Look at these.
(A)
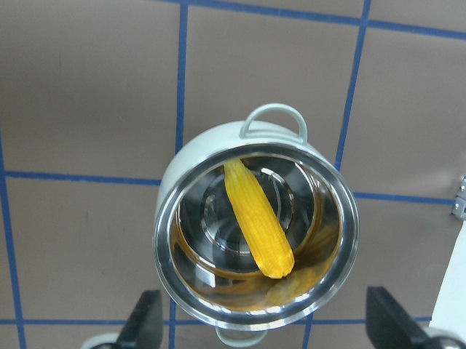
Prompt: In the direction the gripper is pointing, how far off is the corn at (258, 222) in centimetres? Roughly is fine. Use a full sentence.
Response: In the pointing direction, the distance still to close between the jaws and the corn at (258, 222) is 26 centimeters.

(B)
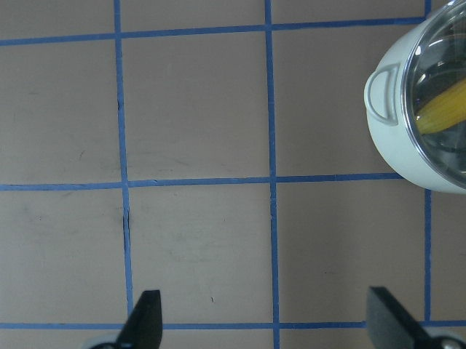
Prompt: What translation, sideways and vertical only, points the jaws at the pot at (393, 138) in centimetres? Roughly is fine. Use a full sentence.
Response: Relative to where the gripper currently aims, the pot at (393, 138) lies 19 centimeters right and 8 centimeters up.

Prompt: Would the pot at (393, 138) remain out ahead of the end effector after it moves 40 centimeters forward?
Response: No.

